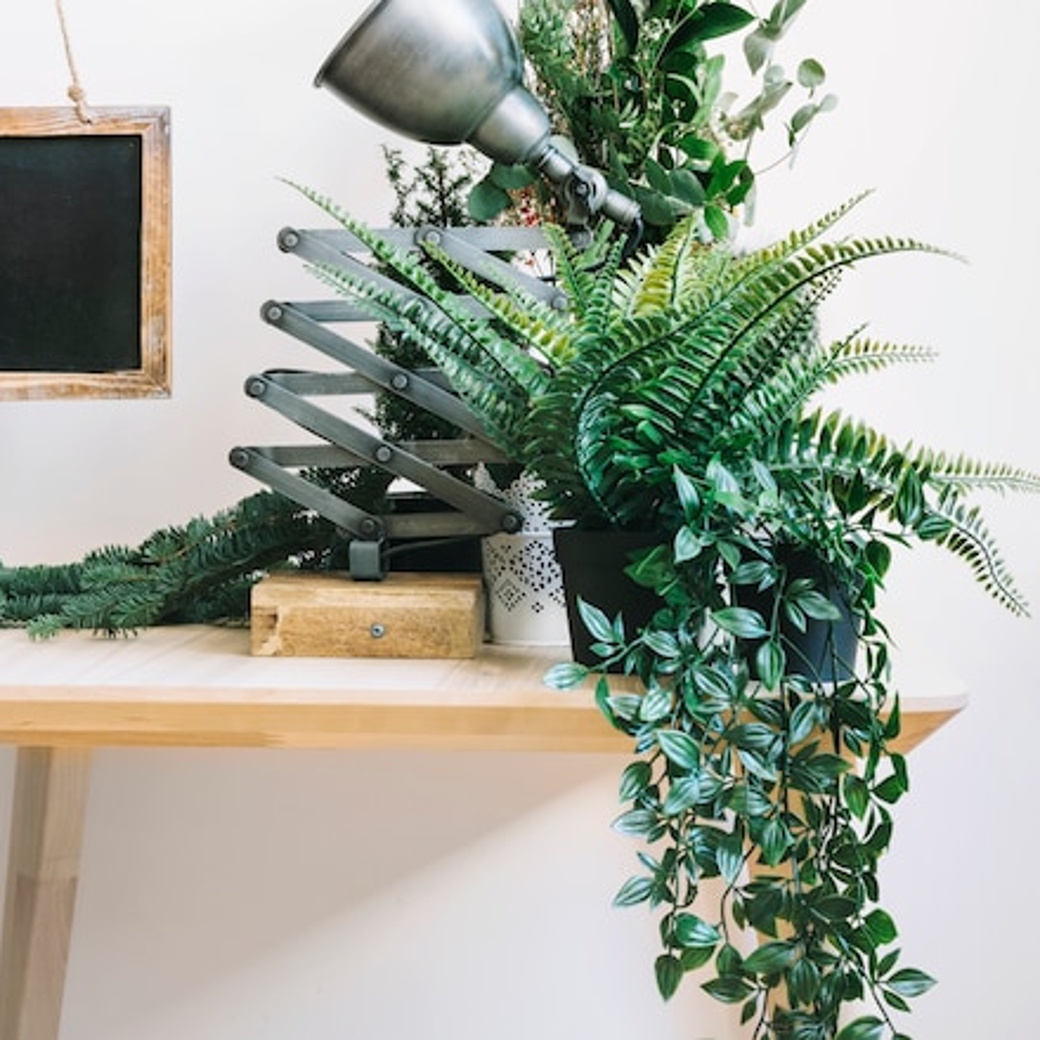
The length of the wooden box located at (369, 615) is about 0.20 m.
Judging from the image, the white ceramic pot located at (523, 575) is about 0.15 m long.
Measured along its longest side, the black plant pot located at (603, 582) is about 0.11 m.
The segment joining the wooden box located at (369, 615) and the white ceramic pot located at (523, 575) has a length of 0.18 m.
